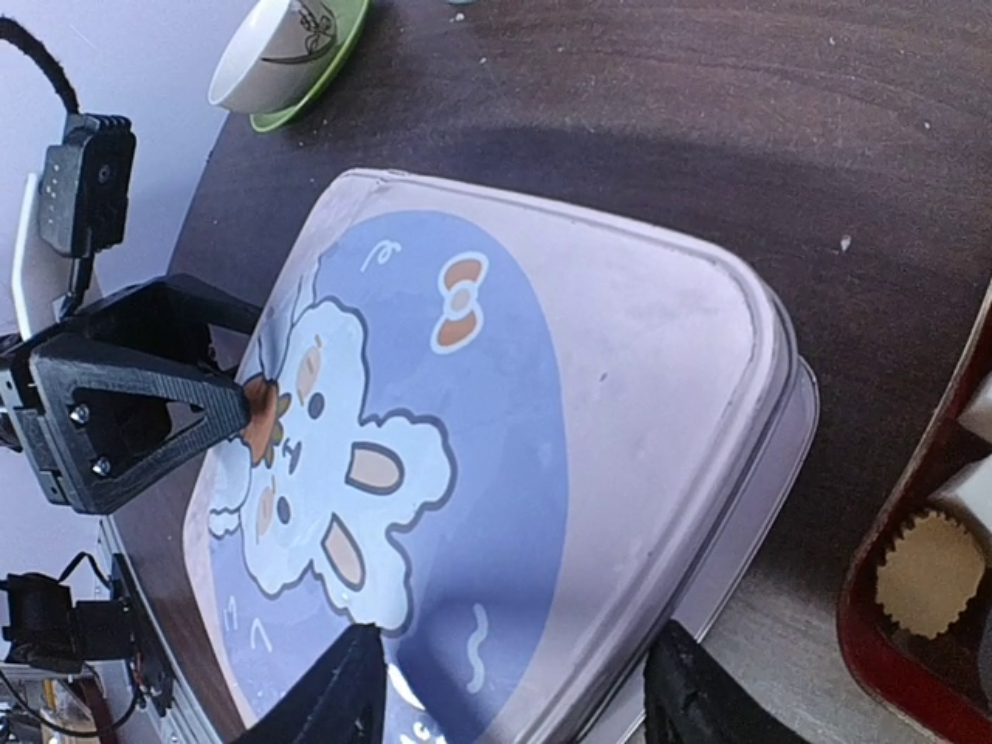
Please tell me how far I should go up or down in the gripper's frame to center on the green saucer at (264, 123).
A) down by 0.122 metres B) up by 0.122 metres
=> B)
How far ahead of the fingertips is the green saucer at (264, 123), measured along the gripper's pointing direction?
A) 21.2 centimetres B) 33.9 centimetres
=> B)
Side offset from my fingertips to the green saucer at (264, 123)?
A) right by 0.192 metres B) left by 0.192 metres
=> B)
